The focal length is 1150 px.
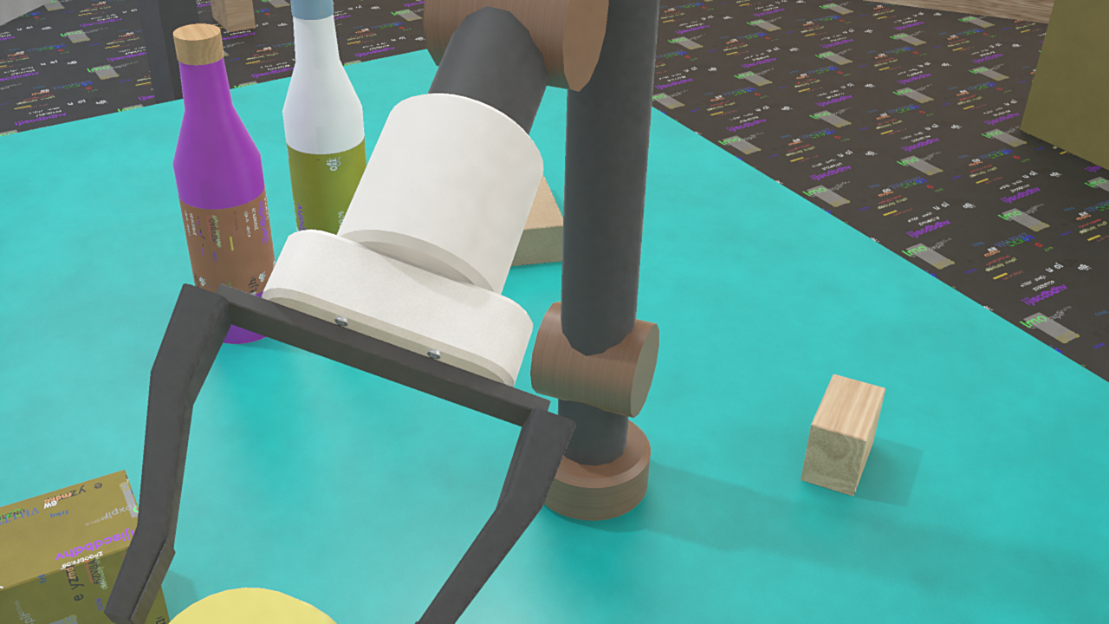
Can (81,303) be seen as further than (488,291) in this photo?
Yes

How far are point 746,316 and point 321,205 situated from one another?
344 mm

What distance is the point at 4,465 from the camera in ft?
2.439

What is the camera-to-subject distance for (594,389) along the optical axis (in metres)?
0.660

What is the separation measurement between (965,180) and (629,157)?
7.383 feet

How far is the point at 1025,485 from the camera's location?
29.47 inches

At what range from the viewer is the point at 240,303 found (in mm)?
400

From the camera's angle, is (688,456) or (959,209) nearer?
(688,456)

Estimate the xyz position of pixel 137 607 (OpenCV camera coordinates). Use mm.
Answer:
(-128, 91, 353)

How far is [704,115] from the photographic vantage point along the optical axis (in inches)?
114.24

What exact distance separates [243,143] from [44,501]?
285 millimetres

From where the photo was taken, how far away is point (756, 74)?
3.129m

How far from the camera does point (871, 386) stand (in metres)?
0.755

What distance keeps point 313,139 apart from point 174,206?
9.26 inches

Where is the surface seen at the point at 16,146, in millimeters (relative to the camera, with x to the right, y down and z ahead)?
(-526, -161, 1121)

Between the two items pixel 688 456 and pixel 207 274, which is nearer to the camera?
pixel 688 456

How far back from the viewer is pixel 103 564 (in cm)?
58.7
